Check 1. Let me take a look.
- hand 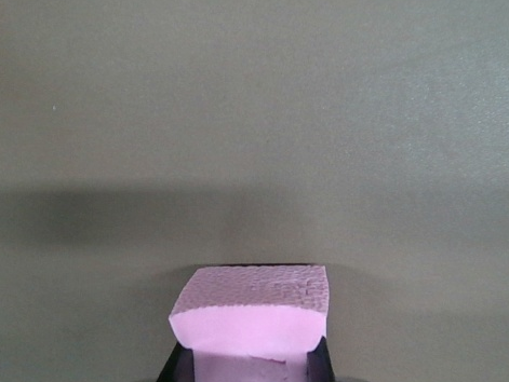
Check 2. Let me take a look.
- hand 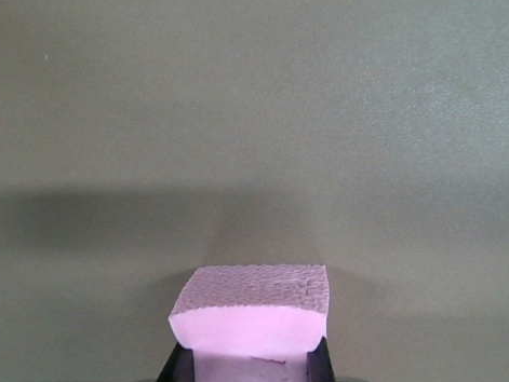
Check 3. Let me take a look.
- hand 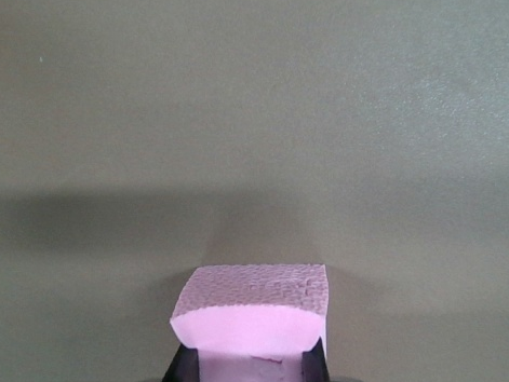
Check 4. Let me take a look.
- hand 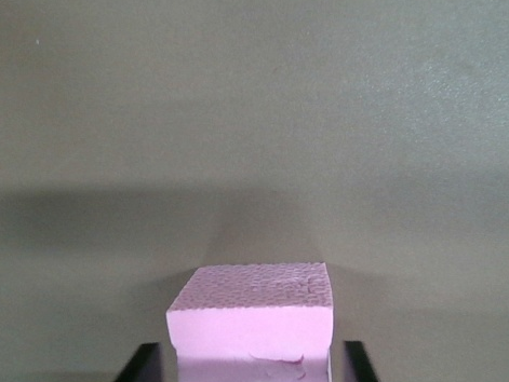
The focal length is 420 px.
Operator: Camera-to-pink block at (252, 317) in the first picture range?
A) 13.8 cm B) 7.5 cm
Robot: A
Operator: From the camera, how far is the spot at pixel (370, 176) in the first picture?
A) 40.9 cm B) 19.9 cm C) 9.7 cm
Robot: B
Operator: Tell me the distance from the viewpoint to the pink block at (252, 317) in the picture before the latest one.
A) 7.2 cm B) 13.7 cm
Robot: B
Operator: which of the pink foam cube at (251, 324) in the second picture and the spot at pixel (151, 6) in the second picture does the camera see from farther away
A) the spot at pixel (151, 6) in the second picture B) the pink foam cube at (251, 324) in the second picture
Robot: A
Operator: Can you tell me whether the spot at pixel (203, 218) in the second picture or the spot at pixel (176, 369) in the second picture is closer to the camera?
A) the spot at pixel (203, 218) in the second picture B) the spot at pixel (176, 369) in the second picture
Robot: B
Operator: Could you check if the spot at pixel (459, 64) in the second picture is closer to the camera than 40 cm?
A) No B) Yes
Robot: B
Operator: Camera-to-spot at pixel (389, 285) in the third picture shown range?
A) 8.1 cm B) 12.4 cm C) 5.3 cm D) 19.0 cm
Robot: D
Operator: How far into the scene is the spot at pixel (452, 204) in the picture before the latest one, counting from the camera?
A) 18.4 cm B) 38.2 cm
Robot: A
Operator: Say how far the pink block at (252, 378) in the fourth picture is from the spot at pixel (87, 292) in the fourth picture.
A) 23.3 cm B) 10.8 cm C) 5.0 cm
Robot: B
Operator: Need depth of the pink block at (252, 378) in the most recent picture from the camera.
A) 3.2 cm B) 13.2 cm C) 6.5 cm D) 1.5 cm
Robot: B
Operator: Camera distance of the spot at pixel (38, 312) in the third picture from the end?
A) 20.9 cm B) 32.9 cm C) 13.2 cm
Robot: A
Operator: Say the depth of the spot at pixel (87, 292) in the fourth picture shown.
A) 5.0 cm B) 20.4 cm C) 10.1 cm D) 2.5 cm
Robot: B
